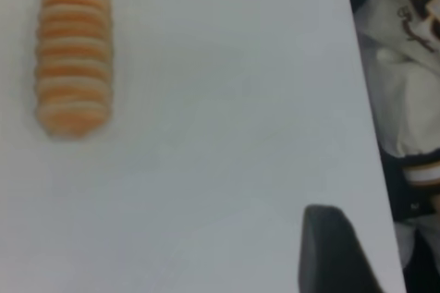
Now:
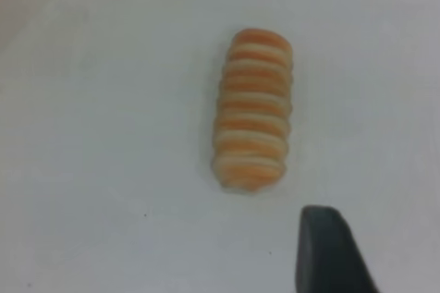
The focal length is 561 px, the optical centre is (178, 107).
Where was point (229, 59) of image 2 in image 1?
[45, 5]
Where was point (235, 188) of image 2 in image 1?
[65, 135]
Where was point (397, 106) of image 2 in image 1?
[215, 43]
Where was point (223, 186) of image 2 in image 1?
[49, 133]
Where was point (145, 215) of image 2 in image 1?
out of view
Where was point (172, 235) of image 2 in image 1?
[1, 190]
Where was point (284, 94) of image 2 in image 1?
[105, 38]
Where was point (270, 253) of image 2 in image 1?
[104, 194]
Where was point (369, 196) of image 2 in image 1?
[194, 129]
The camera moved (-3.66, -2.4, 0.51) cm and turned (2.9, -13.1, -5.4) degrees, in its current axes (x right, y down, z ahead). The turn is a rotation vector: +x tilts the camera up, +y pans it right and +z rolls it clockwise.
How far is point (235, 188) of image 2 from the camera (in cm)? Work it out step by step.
In image 1: (65, 135)
Lens distortion: small
With the camera's turn undone = (65, 135) rotated by (-2.9, 13.1, 5.4) degrees = (191, 158)
Parallax in x = 191 - 235 = -44 px
Pixels from centre = 191 - 178 = 13 px
Depth = (focal length * move right - pixels from centre * move ahead) / parallax = (561 * (-3.66) - 13 * 0.51) / (-44) = (-2053.26 - 6.63) / (-44) = -2059.89 / (-44) = 46.8 cm
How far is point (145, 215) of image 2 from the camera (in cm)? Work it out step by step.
In image 1: out of view, so can't triangulate
Depth by eye ~ 46.2 cm
